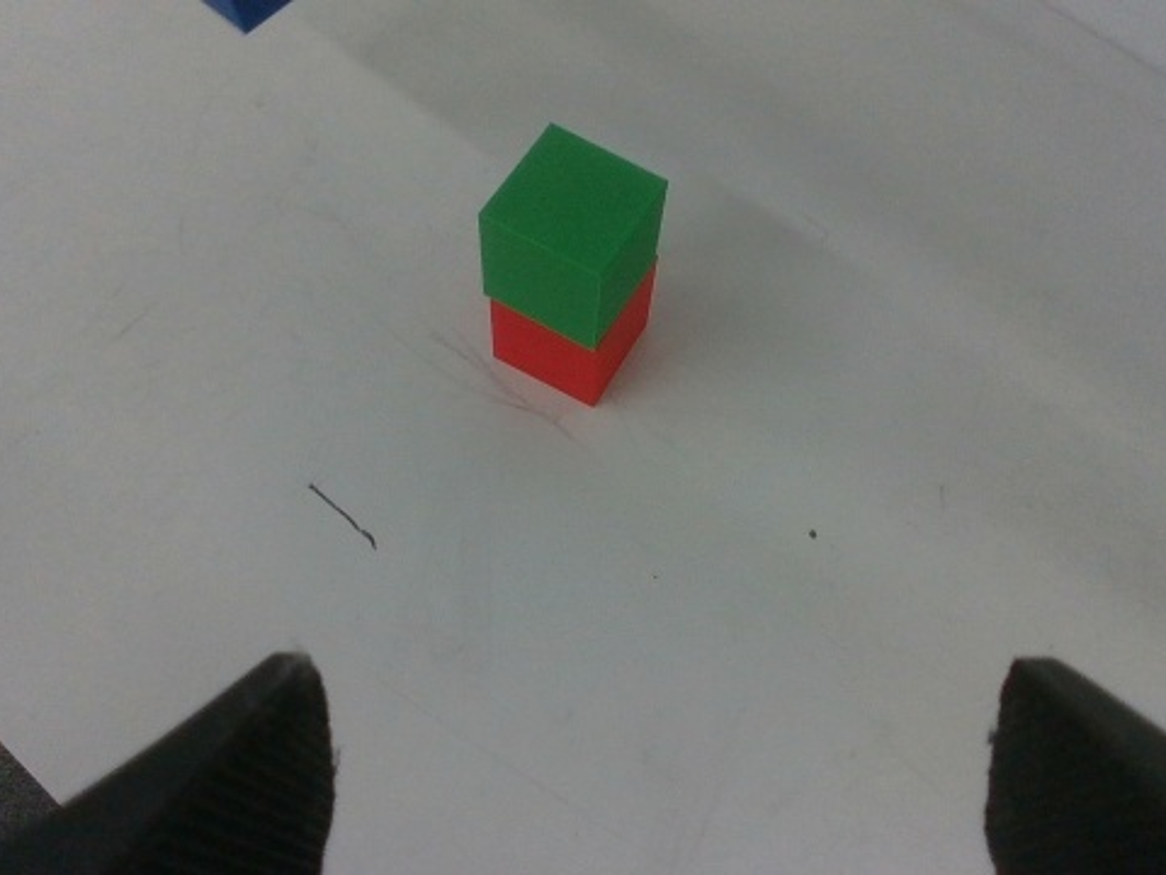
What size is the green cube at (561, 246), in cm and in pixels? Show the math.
Physical size ≈ 6.9 cm
Edges: (527, 316), (608, 153)
Size in pixels = √((608 − 527)² + (316 − 153)²) = 182 px
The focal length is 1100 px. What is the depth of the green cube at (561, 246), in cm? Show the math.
Depth = focal length × physical size / size in pixels = 1100 × 6.9 / 182 = 41.7 cm
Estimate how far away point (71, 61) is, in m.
0.53
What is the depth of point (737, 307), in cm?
49.7
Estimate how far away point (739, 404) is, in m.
0.47
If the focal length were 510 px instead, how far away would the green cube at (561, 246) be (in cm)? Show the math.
Depth = focal length × physical size / size in pixels = 510 × 6.9 / 182 = 19.3 cm
